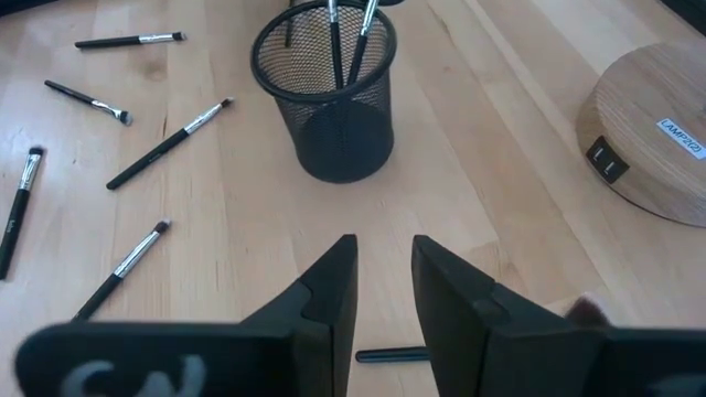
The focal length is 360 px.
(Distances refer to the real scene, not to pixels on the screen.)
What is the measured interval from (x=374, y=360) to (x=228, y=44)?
1.154 ft

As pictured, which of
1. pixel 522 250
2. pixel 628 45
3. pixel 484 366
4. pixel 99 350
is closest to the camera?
pixel 99 350

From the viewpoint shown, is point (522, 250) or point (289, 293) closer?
point (289, 293)

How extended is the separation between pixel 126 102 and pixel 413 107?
0.290m

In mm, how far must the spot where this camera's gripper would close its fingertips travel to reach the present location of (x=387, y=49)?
145

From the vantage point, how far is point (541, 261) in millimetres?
235

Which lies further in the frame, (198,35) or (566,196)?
(198,35)

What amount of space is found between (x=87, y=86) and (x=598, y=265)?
50.1cm

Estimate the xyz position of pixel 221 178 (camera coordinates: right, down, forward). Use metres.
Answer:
(-0.111, -0.019, 0.301)

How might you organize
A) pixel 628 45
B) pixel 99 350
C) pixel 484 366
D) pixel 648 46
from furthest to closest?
pixel 628 45
pixel 648 46
pixel 484 366
pixel 99 350

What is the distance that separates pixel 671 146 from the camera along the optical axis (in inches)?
8.98

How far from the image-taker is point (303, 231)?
26.8cm

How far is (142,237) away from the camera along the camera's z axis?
28.3cm

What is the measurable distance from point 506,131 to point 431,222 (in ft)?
0.338

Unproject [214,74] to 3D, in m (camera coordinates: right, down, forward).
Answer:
(-0.143, -0.131, 0.369)

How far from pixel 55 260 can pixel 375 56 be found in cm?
29.0

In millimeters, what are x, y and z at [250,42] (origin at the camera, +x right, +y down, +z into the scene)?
(-111, -172, 388)

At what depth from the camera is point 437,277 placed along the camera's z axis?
8.3 cm

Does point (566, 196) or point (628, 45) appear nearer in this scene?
point (566, 196)

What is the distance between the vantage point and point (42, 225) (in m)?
0.301

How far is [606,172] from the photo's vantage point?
0.818ft

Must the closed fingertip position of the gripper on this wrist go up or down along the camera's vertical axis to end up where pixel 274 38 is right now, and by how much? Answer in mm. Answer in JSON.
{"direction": "up", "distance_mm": 124}

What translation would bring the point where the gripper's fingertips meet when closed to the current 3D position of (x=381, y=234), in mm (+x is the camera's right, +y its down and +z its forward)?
(9, 5, 150)

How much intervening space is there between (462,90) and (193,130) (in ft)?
0.809

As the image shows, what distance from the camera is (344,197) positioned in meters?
0.278

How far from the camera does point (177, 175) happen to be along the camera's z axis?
309 millimetres

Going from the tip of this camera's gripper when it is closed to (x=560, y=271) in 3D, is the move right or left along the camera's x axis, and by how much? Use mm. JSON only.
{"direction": "right", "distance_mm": 123}
